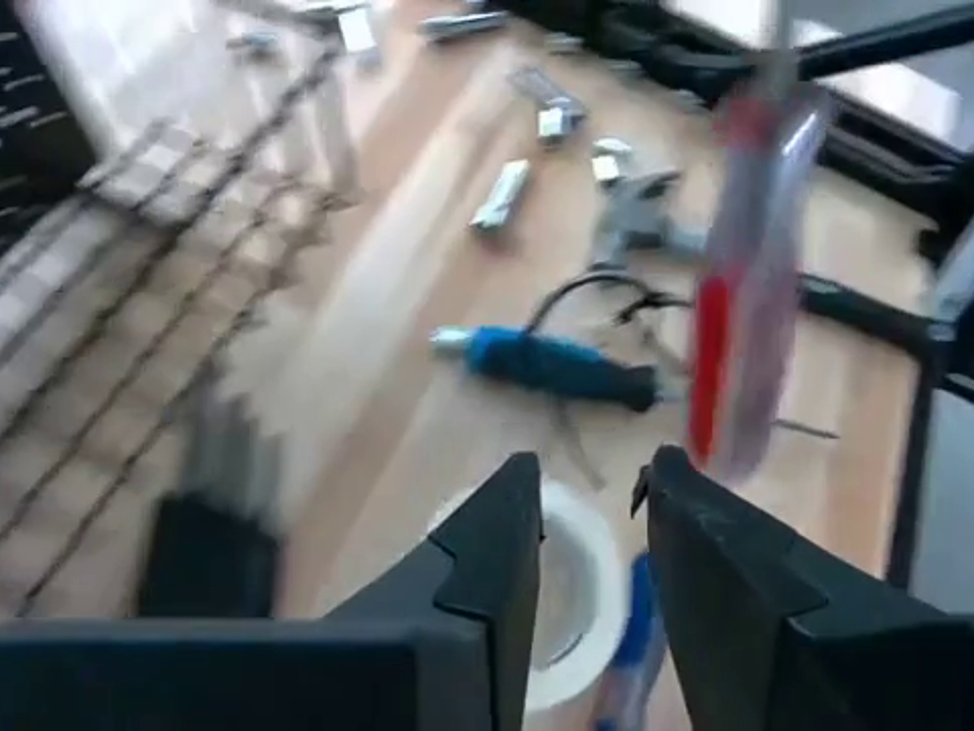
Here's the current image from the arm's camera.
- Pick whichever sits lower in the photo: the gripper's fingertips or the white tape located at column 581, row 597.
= the white tape located at column 581, row 597
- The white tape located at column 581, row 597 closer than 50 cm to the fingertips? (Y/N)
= Y
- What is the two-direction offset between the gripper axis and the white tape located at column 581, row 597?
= right: 1.4 cm and down: 19.6 cm
